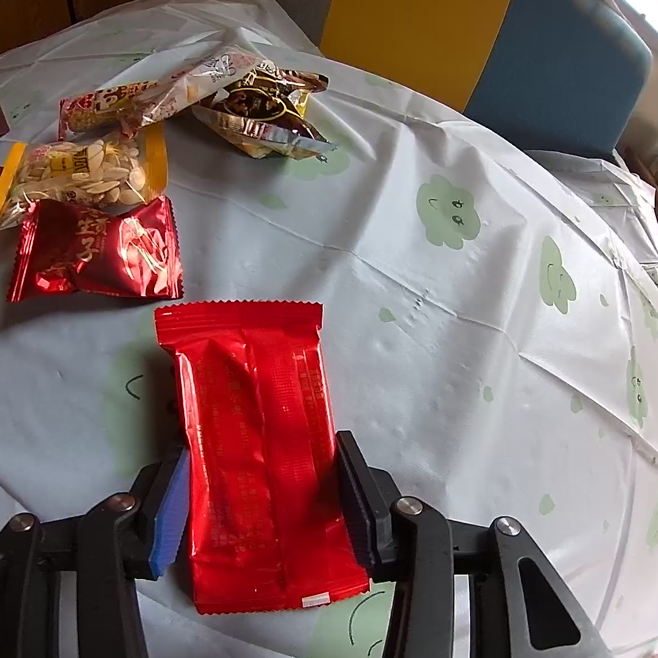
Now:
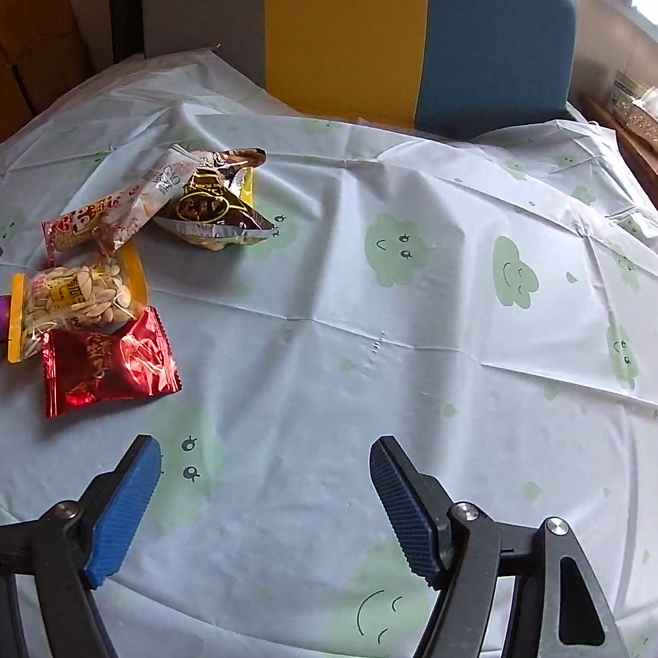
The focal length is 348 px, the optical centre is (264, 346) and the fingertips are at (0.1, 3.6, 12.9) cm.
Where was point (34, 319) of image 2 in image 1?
[24, 187]
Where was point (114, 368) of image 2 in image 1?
[105, 253]
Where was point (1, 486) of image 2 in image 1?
out of view
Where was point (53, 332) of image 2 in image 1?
[42, 202]
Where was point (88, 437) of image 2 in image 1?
[52, 336]
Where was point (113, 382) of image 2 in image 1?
[99, 271]
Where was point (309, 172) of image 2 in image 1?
[367, 115]
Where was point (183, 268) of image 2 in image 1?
[213, 167]
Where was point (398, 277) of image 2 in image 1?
[448, 239]
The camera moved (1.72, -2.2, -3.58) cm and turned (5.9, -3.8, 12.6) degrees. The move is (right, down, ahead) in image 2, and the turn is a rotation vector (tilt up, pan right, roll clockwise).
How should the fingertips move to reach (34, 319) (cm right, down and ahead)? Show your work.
Match in image 1: (24, 187)
Lens distortion: too large to triangulate
Depth by eye: about 18.6 cm
Right of the camera: about -14.7 cm
Down from the camera: about -1.8 cm
Offset = (right, down, depth) - fingertips = (-14.7, -1.8, 18.6) - (0.1, 3.6, 12.9) = (-14.8, -5.4, 5.7) cm
Is that point where the fingertips would close? no
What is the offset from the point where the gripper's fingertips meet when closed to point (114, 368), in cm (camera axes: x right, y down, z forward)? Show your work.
Match in image 1: (105, 253)
Lens distortion: too large to triangulate
Depth by eye: about 16.8 cm
Right of the camera: about -7.8 cm
Down from the camera: about 1.1 cm
Offset = (right, down, depth) - fingertips = (-7.8, 1.1, 16.8) - (0.1, 3.6, 12.9) = (-7.9, -2.5, 3.9) cm
Is that point where the fingertips would close? no
